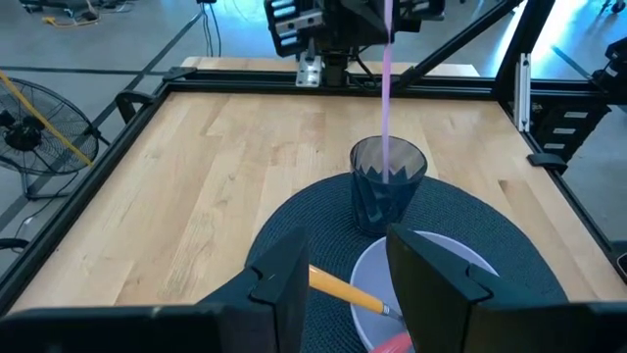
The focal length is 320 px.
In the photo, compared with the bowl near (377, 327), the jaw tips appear higher.
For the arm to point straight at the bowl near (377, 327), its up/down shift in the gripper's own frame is 7.2 in down.
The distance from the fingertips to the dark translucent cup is 10.1 in.
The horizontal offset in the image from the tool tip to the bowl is 1.9 in right.
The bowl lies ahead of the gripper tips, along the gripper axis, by 5.5 in.
